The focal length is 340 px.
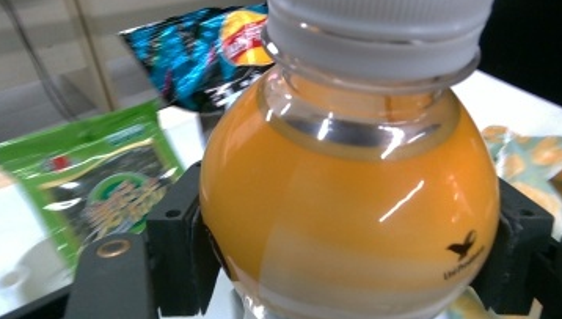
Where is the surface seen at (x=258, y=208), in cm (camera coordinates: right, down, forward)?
(-0.4, 0.9, 6.4)

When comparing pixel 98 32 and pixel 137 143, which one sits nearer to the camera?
pixel 137 143

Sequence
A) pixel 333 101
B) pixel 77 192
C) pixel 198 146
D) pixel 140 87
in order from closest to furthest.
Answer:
1. pixel 333 101
2. pixel 77 192
3. pixel 198 146
4. pixel 140 87

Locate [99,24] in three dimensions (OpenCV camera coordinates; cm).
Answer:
(-68.4, -51.2, 131.8)

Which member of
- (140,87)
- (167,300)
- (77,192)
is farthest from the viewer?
(140,87)

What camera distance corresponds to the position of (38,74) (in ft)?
4.092

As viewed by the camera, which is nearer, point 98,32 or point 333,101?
point 333,101

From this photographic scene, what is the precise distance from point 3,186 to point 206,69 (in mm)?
255

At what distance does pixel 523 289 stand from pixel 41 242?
0.986 ft

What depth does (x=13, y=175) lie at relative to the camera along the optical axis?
0.250 meters

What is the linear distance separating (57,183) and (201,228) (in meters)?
0.231

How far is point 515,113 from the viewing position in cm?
50.1

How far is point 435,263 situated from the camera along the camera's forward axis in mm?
60

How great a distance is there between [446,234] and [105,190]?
27.0 cm

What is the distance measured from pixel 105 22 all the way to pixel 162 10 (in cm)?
23.8

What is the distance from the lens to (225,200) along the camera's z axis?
0.069 meters

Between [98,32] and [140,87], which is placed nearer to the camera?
[98,32]

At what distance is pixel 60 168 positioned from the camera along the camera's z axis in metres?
0.261

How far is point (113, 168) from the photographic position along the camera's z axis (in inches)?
10.98

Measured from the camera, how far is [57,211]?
254 millimetres

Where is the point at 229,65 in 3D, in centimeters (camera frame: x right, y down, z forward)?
(-4.1, -7.7, 27.9)

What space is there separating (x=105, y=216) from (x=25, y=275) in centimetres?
6.1

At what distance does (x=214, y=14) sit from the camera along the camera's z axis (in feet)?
0.945
